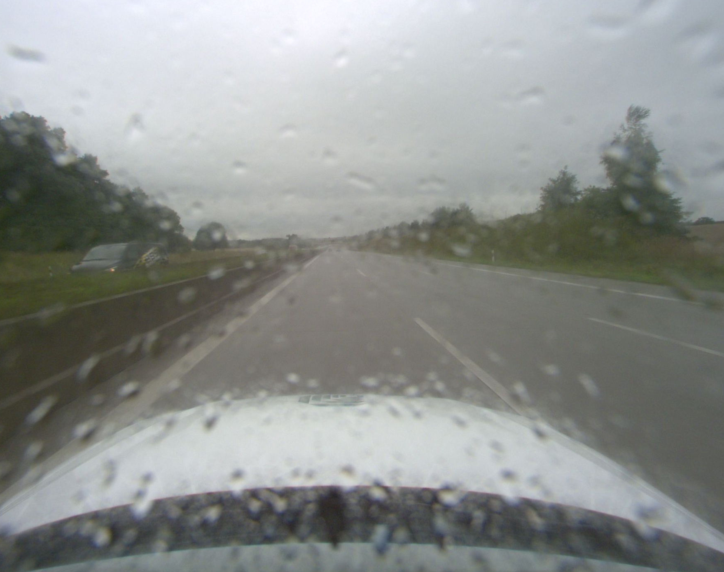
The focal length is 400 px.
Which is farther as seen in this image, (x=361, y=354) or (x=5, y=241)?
(x=5, y=241)

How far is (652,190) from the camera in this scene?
32.5 m

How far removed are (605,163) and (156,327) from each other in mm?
50186

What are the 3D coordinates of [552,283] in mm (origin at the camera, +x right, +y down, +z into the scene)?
(7188, -167, 16124)

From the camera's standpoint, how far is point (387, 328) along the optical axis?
7.58 m

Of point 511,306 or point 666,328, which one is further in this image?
point 511,306

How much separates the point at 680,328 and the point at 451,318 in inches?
151

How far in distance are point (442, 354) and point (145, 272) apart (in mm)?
7777

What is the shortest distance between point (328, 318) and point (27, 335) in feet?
18.6

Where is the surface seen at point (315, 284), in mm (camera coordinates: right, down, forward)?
(-1936, -80, 15993)

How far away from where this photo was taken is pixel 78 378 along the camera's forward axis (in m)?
3.98

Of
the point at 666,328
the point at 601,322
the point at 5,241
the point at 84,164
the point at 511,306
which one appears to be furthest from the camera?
the point at 84,164

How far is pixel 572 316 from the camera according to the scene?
8.80 meters

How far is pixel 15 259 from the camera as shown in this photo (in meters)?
32.6

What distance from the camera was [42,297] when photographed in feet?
16.5

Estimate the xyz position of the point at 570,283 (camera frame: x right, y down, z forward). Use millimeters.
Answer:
(7757, -156, 15946)

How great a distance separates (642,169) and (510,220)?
69.7ft

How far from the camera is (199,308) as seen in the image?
27.0 ft

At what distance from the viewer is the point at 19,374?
11.0 ft

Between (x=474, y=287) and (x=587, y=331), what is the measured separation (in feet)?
23.9

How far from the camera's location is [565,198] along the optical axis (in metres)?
48.3

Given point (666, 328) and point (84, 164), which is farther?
point (84, 164)

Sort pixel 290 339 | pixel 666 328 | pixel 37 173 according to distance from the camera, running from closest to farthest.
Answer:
pixel 290 339
pixel 666 328
pixel 37 173
